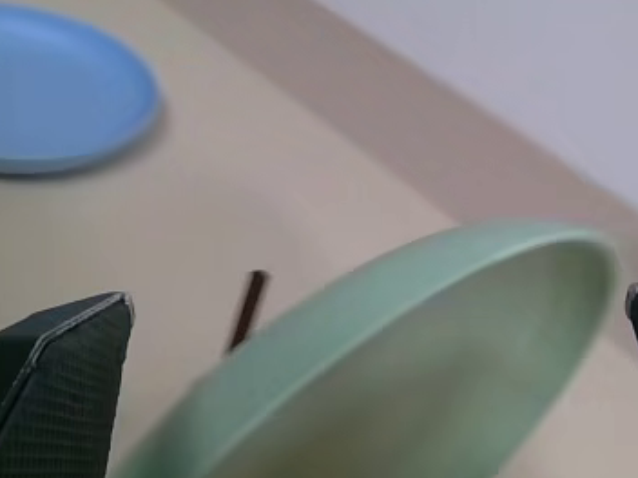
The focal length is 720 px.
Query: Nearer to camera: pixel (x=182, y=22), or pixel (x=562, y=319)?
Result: pixel (x=562, y=319)
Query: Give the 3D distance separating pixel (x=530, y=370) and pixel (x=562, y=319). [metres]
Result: 0.025
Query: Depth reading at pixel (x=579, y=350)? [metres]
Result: 0.247
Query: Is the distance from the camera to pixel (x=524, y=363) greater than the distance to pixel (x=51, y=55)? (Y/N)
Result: N
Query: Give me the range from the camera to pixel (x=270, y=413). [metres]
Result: 0.110
